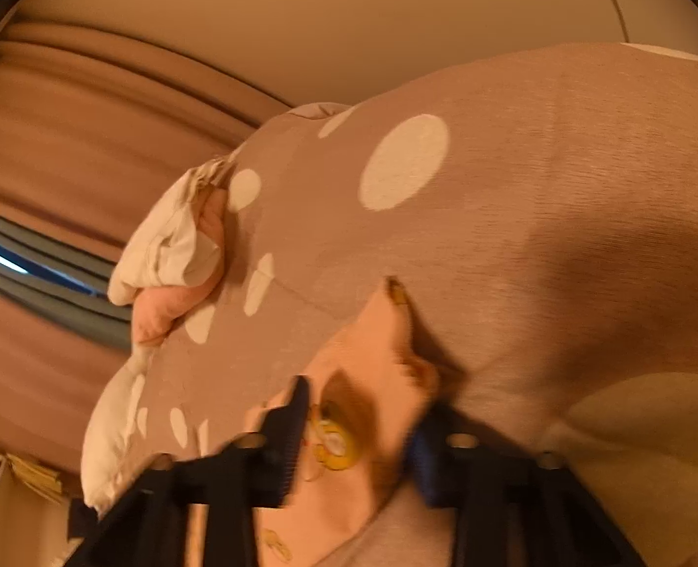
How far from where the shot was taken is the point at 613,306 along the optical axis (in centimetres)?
6.1

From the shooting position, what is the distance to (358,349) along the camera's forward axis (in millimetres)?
130

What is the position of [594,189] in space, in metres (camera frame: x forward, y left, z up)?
(0.074, -0.082, 0.034)

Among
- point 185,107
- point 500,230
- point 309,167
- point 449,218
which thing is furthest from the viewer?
point 185,107

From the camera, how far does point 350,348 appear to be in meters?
0.13

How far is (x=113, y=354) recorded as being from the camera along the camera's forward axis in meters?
1.06

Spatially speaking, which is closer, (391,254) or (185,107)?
(391,254)

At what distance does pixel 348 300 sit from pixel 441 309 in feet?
0.21

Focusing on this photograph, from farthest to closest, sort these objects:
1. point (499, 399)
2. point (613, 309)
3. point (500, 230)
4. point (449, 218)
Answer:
point (449, 218)
point (500, 230)
point (499, 399)
point (613, 309)

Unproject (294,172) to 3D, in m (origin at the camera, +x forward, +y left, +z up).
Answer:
(0.359, 0.068, 0.140)

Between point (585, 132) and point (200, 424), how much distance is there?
45.8 centimetres

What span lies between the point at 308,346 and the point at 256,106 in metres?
1.30

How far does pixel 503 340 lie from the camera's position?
8.8 cm

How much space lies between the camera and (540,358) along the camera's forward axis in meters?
0.07

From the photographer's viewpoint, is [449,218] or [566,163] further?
[449,218]

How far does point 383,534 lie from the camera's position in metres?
0.09

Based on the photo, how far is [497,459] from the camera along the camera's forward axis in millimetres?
63

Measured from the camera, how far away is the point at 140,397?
54.7 centimetres

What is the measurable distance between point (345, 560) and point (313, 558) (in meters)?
0.02

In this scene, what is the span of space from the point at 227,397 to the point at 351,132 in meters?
0.29

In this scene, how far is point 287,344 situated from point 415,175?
0.14m

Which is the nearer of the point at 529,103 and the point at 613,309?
the point at 613,309

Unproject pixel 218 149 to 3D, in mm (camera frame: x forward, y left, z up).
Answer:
(1103, 545, 572)
